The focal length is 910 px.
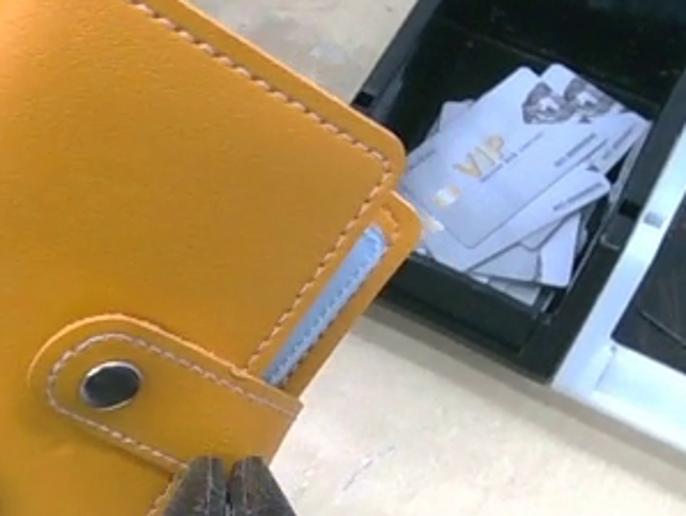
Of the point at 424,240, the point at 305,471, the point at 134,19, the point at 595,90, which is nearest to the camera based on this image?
the point at 134,19

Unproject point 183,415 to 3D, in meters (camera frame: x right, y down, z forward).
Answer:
(-0.025, 0.025, 0.141)

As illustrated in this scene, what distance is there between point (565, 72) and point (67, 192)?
14.30 inches

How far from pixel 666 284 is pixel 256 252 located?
1.010 ft

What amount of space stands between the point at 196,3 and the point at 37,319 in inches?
16.23

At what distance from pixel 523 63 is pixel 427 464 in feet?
0.69

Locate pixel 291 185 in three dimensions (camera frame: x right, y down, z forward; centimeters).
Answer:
(-0.8, -1.0, 13.4)

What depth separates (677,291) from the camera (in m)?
0.40

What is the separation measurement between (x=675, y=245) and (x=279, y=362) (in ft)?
1.02

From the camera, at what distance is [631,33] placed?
44.6 centimetres

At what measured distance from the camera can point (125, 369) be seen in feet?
0.44

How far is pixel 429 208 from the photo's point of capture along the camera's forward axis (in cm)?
42.3

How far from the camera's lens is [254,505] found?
0.11 metres

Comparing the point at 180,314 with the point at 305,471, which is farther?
the point at 305,471

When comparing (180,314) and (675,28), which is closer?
(180,314)

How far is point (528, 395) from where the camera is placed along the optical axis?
408mm

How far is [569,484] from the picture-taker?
1.276 feet

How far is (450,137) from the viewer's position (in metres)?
0.44

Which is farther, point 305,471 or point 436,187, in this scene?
point 436,187

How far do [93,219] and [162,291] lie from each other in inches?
0.59

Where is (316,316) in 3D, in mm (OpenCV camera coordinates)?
(-4, 9, 144)

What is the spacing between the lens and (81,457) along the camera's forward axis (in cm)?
13.9

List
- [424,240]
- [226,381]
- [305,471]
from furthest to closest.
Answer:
[424,240] > [305,471] > [226,381]
